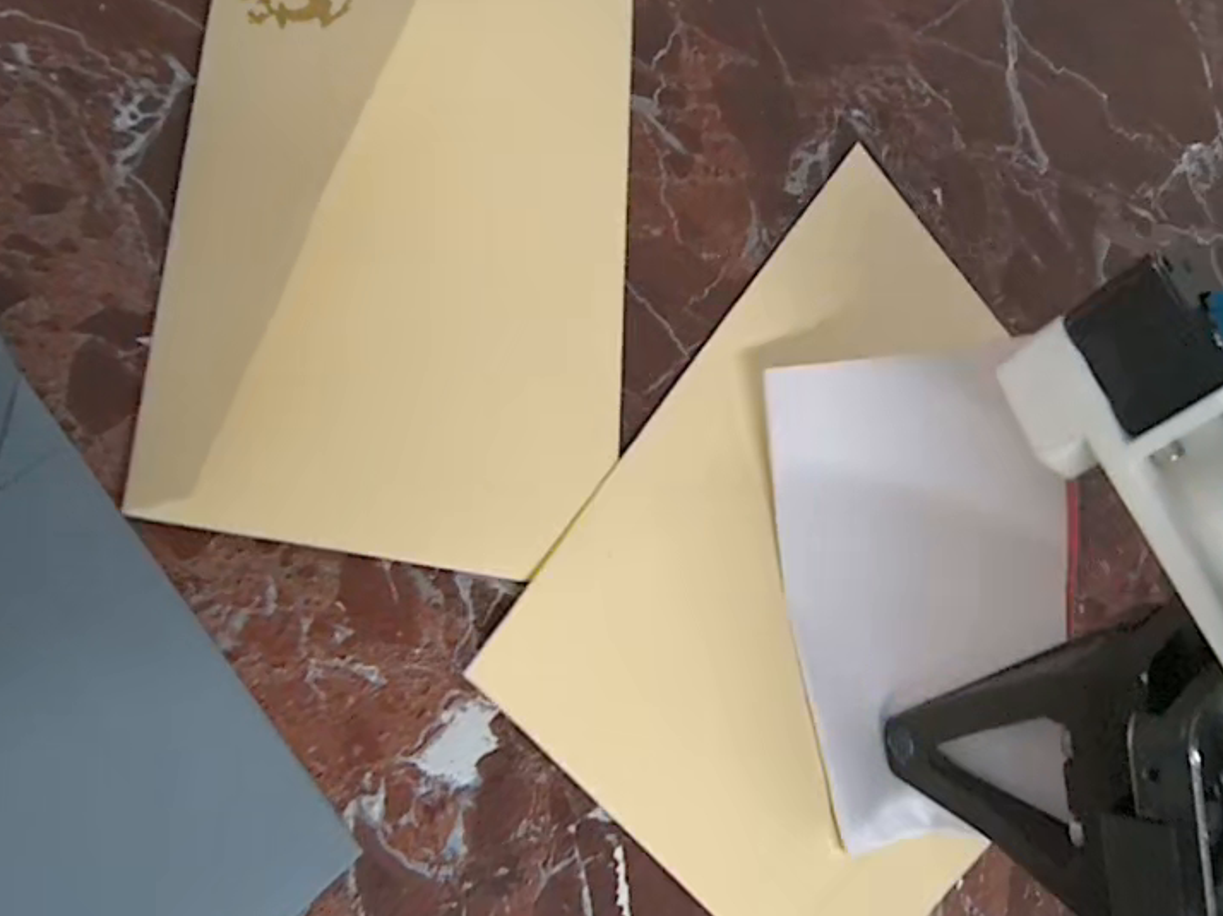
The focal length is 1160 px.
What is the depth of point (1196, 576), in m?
0.240
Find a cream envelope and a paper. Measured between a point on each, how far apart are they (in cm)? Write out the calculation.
Cream envelope: pixel (387, 322), depth ≈ 26.8 cm
Paper: pixel (639, 665), depth ≈ 28.6 cm
Offset across the image ≈ 9.6 cm
Depth offset = 28.6 − 26.8 = 1.8 cm
Distance = √(offset across the image² + depth offset²) = √(9.6² + 1.8²) = 9.8 cm
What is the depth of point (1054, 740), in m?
0.290
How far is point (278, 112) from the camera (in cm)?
26.5
